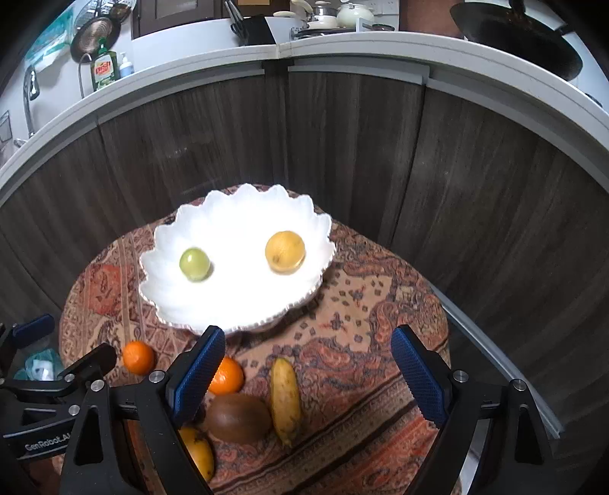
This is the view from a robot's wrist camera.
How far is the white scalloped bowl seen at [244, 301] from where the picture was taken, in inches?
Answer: 12.2 in
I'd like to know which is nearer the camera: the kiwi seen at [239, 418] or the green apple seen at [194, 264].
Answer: the kiwi
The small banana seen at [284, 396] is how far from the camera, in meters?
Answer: 0.206 m
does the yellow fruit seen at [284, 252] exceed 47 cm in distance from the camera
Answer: no
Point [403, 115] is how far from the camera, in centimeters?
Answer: 26.9 cm
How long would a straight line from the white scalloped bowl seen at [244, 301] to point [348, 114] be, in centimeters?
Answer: 35.4 cm
